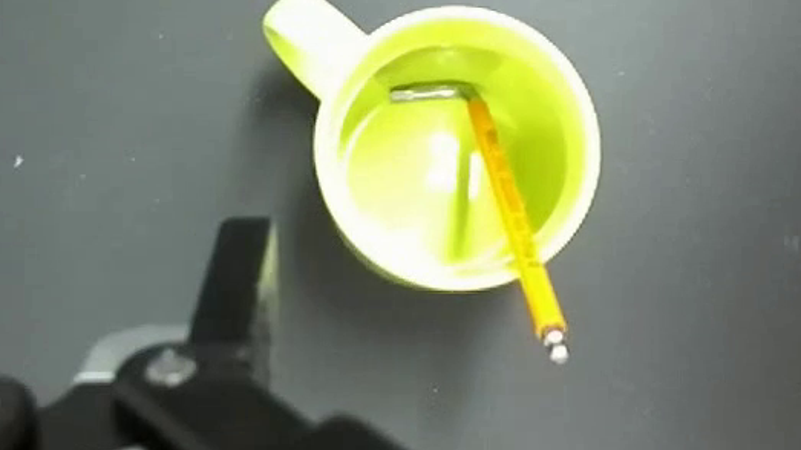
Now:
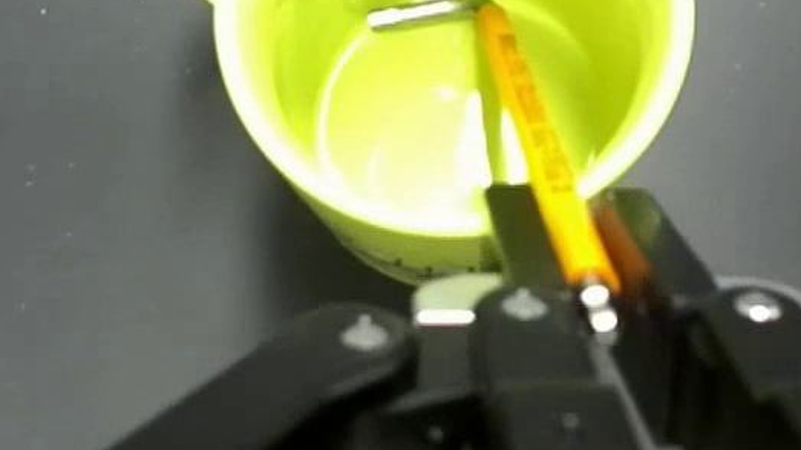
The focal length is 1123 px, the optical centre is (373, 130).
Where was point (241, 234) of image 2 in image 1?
[275, 219]
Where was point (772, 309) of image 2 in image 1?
on the gripper
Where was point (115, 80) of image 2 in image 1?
[204, 94]
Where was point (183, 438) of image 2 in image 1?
on the gripper
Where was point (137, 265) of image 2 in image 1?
[201, 227]
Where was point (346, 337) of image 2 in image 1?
on the gripper
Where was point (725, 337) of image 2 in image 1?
on the gripper
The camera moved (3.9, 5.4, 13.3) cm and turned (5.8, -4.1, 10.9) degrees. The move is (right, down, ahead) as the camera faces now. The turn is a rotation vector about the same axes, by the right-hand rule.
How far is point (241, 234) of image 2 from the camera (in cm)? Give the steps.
Match in image 1: (275, 219)
Lens distortion: small
Without the rotation = (275, 219) rotated by (-5.8, 4.1, -10.9) degrees = (384, 343)
Shift in x = 384 - 241 = 143 px
Pixels from centre = 384 - 373 = 11 px
Depth = (focal length × move right - pixels from centre × move ahead) / shift = (1123 × 3.9 - 11 × 13.3) / 143 = (4379.7 - 146.3) / 143 = 4233.4 / 143 = 29.6 cm
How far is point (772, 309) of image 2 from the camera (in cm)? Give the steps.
Match in image 1: it moves with the camera, so can't triangulate
Estimated depth ≈ 12.7 cm
